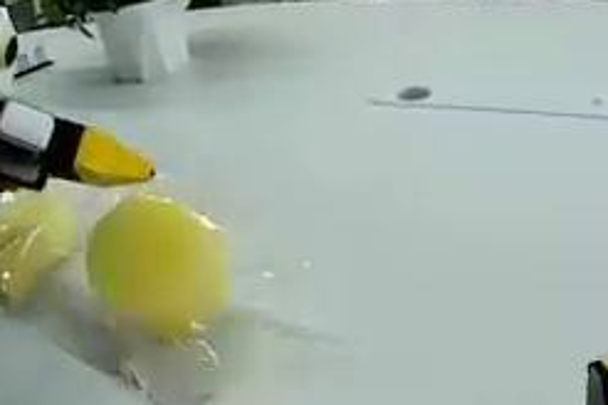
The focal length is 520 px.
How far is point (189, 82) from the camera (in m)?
0.80
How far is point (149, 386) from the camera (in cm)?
26.3
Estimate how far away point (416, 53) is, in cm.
75.4
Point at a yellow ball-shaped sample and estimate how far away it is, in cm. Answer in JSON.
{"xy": [156, 258], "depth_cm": 27.5}
